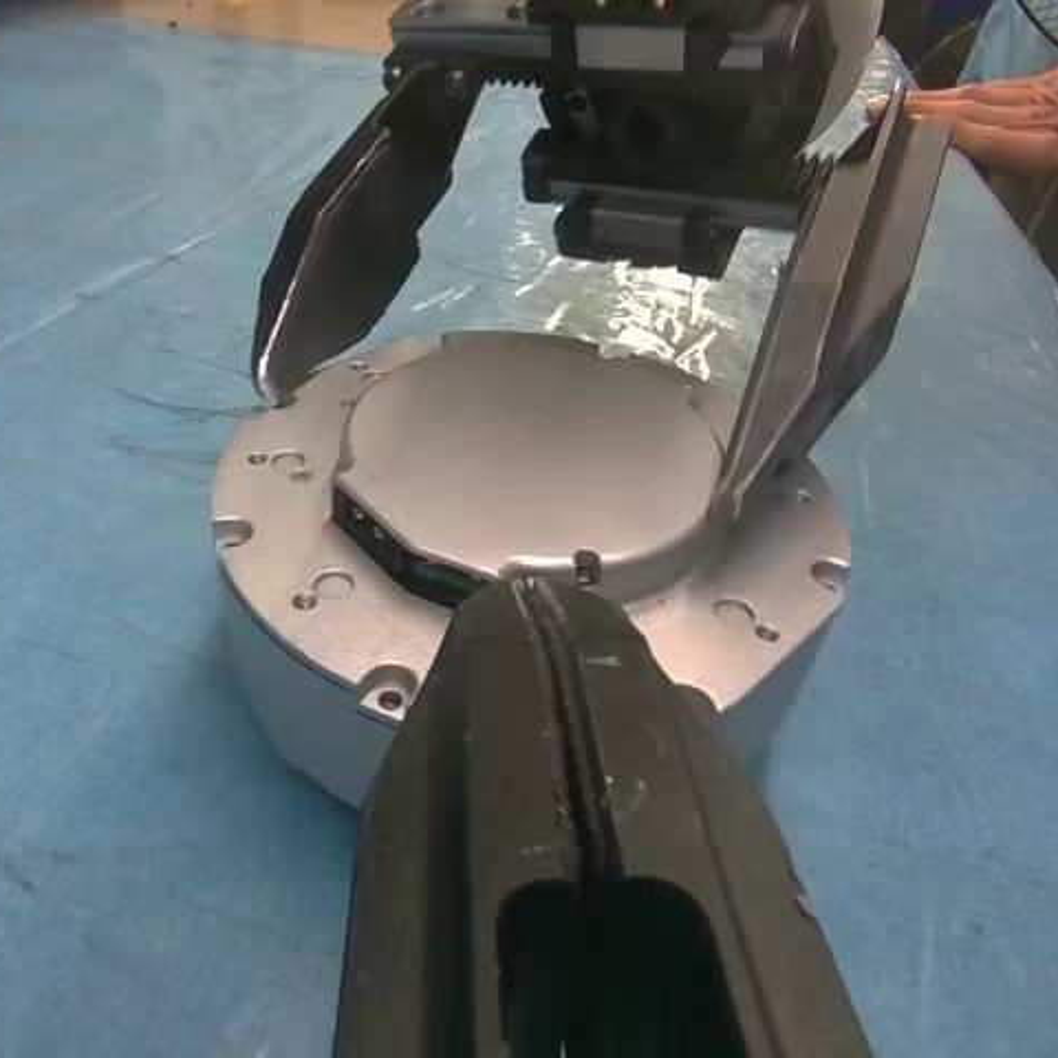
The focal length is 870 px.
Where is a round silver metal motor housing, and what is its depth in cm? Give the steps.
Pixel: (474, 457)
Opposite edges: (227, 587), (843, 521)
Span in pixels = sqrt((843 - 227)**2 + (587 - 521)**2) = 620 px
Real span ~ 8.9 cm
Distance = focal length * real span / span in pixels = 870 * 8.9 / 620 = 12.5 cm
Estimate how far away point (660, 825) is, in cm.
6.1
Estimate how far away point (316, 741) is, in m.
0.116
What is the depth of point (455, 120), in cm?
16.5
